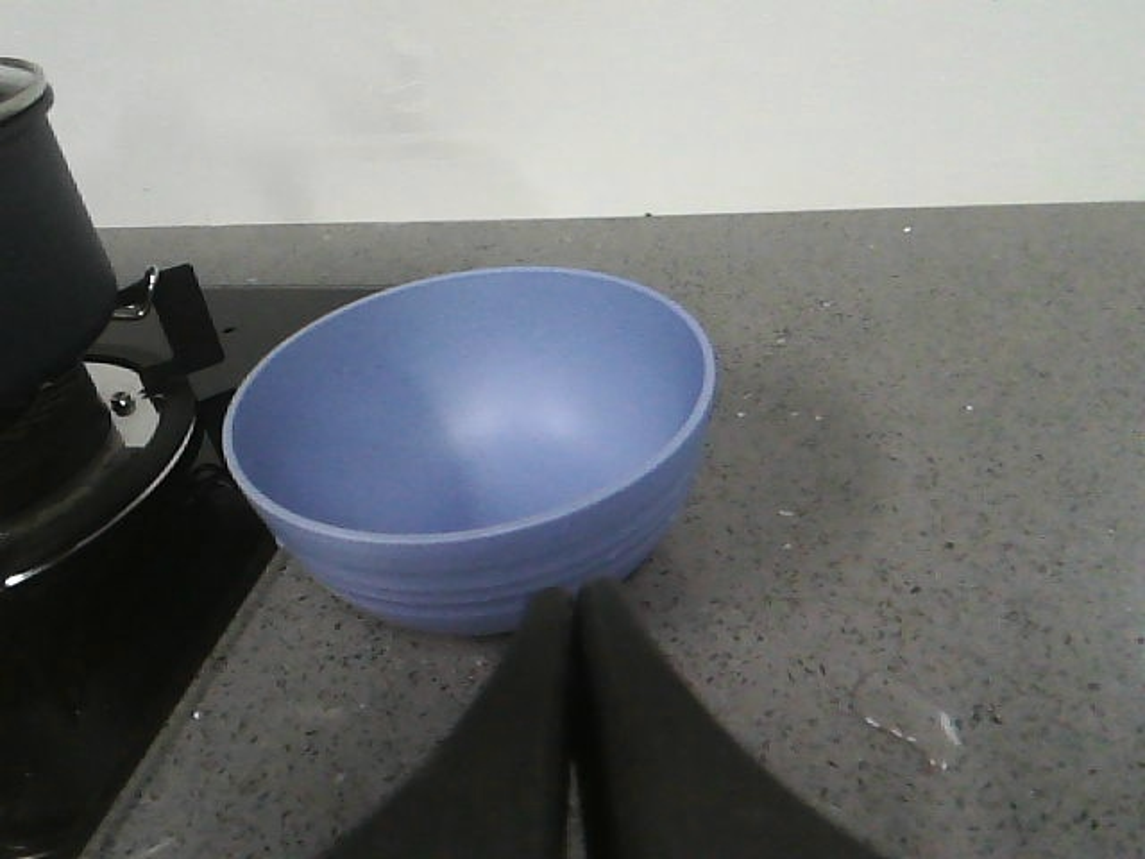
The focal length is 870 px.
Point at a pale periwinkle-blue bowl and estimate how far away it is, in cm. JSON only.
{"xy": [471, 442], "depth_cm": 32.8}
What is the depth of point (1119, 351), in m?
0.371
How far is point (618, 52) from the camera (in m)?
0.501
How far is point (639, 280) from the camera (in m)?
0.469
